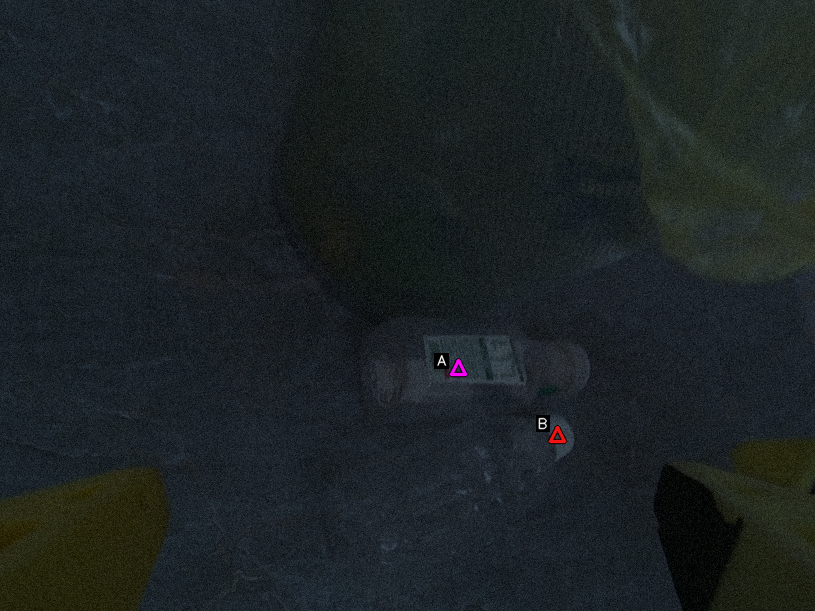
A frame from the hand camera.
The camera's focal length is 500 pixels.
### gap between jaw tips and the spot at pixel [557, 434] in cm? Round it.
25 centimeters

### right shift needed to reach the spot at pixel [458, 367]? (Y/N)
Y

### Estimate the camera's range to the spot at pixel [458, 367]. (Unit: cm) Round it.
28 centimeters

